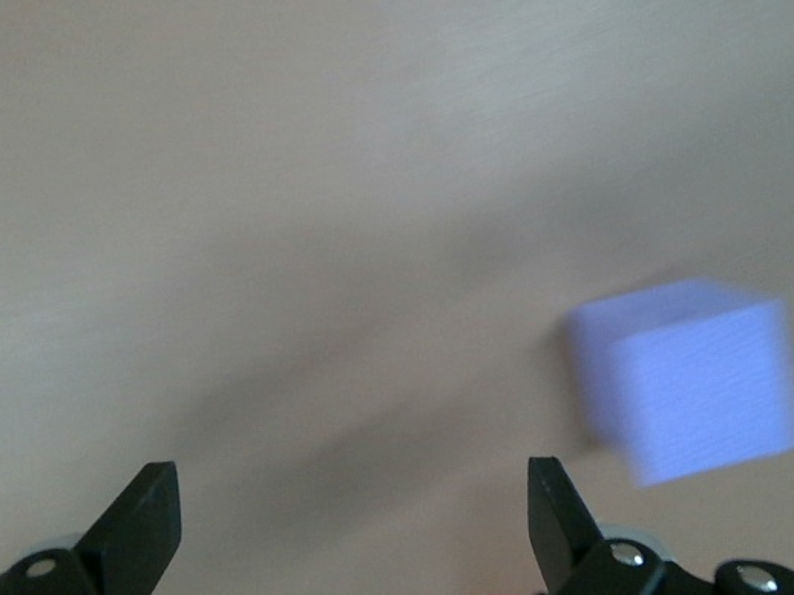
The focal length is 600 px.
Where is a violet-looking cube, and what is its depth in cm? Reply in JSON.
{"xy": [684, 362], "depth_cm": 22.6}
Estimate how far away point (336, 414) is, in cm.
28.7
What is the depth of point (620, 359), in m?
0.237
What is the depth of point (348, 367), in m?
0.284
